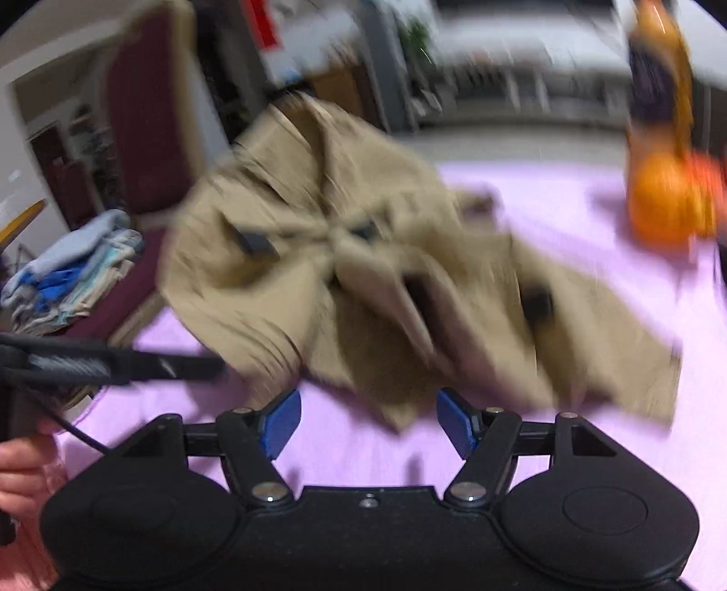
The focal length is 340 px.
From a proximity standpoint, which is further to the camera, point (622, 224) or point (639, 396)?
point (622, 224)

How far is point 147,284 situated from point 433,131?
7.225 feet

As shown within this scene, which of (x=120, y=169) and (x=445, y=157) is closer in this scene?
(x=120, y=169)

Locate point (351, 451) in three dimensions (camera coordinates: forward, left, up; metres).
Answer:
(0.211, 0.012, -0.091)

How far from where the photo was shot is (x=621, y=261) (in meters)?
0.271

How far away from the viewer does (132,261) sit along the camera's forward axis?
45.3cm

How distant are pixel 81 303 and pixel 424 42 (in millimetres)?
2328

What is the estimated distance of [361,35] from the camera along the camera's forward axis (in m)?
1.678

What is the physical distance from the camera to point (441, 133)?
6.711 feet

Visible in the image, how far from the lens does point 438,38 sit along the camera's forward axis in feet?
5.438

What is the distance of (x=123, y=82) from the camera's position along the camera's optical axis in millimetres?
437

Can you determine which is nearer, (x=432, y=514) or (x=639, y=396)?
(x=432, y=514)

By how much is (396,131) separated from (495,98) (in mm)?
735

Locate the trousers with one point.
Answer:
[364,272]

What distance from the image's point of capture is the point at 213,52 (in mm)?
2817

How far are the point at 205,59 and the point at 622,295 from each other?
4.472 metres

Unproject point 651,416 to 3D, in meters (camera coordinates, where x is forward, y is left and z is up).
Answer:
(0.161, -0.190, -0.069)

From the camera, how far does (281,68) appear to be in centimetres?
217.1
